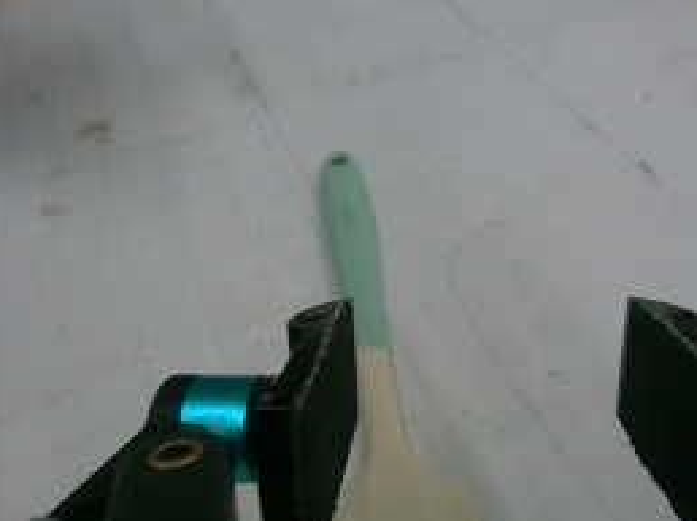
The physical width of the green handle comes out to 16 mm.
